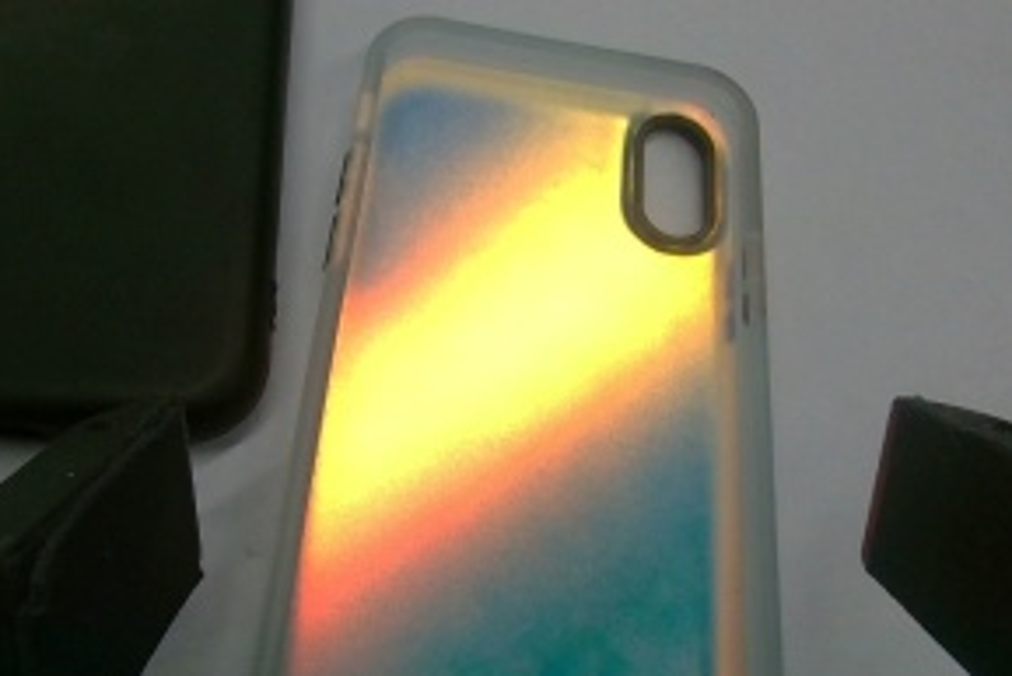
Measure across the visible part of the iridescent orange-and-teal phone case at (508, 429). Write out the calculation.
Real span ≈ 8.0 cm
Edges: (299, 429), (768, 429)
Span in pixels = 768 - 299 = 469 px
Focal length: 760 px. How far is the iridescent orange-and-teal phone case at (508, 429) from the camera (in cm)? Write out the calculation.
Distance from the camera = focal length × real span / span in pixels = 760 × 8.0 / 469 = 13.0 cm
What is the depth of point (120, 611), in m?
0.074
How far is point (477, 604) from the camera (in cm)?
11.4
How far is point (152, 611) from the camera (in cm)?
8.0
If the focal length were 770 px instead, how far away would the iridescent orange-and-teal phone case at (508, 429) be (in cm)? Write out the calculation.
Distance from the camera = focal length × real span / span in pixels = 770 × 8.0 / 469 = 13.1 cm
